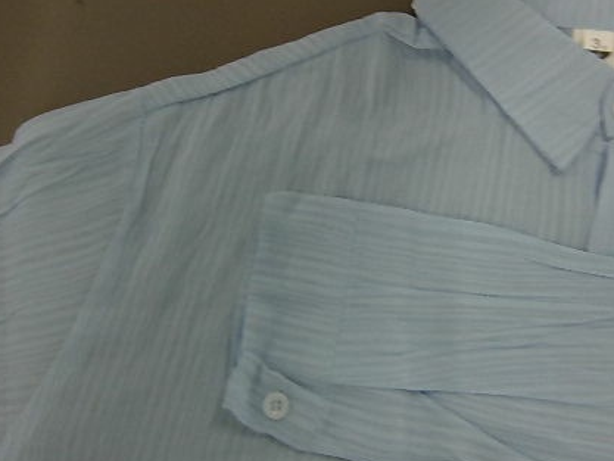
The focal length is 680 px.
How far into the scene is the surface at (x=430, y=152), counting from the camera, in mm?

344 mm.

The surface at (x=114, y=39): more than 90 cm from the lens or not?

No.

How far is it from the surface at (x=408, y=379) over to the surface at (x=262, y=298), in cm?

8 cm.

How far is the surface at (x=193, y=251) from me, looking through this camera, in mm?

351 mm.

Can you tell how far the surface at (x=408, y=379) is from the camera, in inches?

13 in.

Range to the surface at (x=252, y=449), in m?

0.33 m.

